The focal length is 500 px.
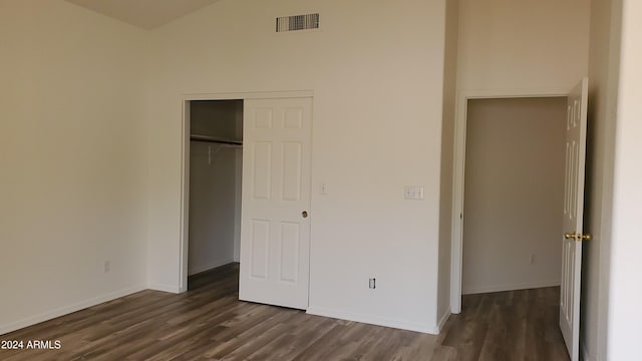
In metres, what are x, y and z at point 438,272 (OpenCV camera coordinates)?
(1.02, 0.80, 4.32)

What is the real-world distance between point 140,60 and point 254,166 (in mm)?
1702

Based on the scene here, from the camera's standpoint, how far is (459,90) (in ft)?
15.9

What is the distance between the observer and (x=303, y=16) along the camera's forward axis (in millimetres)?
4727

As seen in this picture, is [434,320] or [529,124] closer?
[434,320]

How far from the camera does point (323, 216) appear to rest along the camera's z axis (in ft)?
15.3

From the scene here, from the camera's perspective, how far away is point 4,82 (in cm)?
396

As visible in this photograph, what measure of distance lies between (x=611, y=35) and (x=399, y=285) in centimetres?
250

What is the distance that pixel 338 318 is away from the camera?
15.1 feet

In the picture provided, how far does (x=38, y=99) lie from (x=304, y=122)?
91.1 inches

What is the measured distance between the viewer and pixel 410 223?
4332 millimetres

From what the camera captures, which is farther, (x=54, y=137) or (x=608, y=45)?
(x=54, y=137)

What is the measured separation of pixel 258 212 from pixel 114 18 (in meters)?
2.40

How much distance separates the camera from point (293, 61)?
4777 mm

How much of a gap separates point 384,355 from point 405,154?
1.67 meters

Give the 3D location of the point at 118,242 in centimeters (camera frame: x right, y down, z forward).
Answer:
(-209, 64, 513)

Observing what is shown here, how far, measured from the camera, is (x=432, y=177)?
424 cm

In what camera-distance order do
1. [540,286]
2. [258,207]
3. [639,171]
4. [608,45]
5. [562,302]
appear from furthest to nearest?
1. [540,286]
2. [258,207]
3. [562,302]
4. [608,45]
5. [639,171]

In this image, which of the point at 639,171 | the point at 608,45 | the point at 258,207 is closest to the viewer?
the point at 639,171

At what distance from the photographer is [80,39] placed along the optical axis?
461cm

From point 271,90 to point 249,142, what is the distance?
1.94 ft

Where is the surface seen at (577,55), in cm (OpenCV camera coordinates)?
(231, -113, 449)
